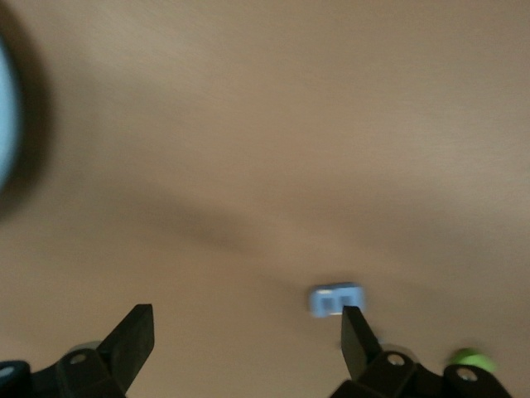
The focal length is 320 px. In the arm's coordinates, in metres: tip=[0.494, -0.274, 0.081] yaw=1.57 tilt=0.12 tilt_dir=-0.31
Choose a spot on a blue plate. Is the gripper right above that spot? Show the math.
Blue plate: at (10, 153)
Going straight down, the gripper lands at: (258, 259)
Error right in the picture ≈ -0.164 m
Error up in the picture ≈ 0.087 m
Picture right, in the arm's axes = (cos(yaw), sin(yaw)) = (cos(1.57), sin(1.57)) = (0.001, 1.000)
Picture up, in the arm's axes = (-sin(yaw), cos(yaw)) = (-1.000, 0.001)
Move = error right × picture right + error up × picture up = -0.164 × (0.001, 1.000) + 0.087 × (-1.000, 0.001) = (-0.087, -0.164) m
Goal = tip + move = (0.494, -0.274) + (-0.087, -0.164) = (0.407, -0.438) m
Length of the move = √((-0.087)² + (-0.164)²) = 0.186 m
Lined up (within 0.02 m)? 0.186 ≥ 0.02, so no
